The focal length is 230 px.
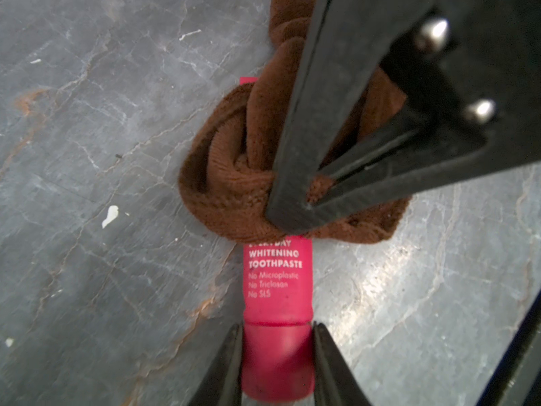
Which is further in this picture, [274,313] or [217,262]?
[217,262]

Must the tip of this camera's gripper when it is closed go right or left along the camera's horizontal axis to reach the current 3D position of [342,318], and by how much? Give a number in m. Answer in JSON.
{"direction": "right", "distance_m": 0.033}

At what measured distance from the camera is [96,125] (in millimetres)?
132

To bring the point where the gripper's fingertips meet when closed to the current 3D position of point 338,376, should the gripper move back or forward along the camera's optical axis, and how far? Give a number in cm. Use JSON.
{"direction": "back", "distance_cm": 3.4}

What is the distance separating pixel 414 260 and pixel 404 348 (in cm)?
4.2

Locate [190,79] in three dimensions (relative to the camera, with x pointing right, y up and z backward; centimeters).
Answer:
(-4.9, 7.1, -14.2)

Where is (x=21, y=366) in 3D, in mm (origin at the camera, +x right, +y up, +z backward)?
(-110, -68, -103)

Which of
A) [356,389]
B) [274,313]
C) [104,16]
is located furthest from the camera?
[104,16]

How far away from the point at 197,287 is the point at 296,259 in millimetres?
55

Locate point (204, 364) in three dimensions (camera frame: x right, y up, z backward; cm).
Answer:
(-3.0, -7.0, -10.6)

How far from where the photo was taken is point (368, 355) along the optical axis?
10.9cm

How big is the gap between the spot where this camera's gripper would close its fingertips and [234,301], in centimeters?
2.8

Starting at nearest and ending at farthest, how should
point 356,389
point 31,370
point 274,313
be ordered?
point 356,389, point 274,313, point 31,370

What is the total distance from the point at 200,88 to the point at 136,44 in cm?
5.0

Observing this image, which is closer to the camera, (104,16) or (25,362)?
(25,362)

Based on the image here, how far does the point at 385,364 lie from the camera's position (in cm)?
10.8

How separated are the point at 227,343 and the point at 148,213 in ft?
0.249

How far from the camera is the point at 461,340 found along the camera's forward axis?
11.2 cm

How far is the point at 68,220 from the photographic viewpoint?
4.68 inches

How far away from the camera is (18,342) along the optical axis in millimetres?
105

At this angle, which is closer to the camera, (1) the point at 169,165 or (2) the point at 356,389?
(2) the point at 356,389

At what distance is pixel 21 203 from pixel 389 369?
200 mm

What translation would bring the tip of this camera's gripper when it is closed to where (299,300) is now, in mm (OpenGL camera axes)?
(8, 16, 9)

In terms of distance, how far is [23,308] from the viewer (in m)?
0.109

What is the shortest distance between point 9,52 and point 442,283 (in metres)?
0.278

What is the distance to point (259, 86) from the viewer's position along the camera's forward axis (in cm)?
10.4

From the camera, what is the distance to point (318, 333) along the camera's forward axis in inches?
3.18
